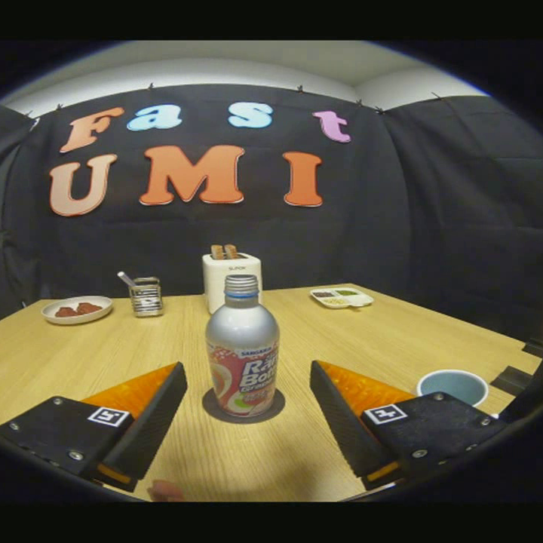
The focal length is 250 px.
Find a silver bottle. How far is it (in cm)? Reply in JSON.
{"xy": [242, 348], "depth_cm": 18.4}
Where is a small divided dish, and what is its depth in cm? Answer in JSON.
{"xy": [342, 297], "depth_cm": 60.0}
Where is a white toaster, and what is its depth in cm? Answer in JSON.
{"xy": [215, 280], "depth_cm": 52.0}
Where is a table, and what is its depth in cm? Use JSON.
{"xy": [53, 354], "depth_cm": 32.2}
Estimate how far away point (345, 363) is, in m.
0.308
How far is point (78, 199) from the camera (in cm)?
63.9
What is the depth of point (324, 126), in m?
0.656
